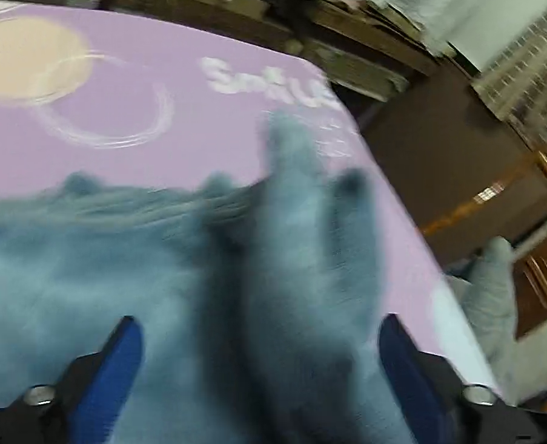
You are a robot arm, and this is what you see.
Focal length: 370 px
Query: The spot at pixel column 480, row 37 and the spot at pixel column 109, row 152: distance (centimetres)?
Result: 166.0 centimetres
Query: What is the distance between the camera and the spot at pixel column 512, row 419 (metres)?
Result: 0.070 metres
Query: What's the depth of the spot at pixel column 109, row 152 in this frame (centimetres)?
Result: 29.8 centimetres
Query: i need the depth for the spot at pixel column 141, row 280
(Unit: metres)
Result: 0.214 metres
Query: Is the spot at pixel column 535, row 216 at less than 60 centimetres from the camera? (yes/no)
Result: no
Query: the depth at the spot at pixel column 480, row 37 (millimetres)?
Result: 1320 millimetres
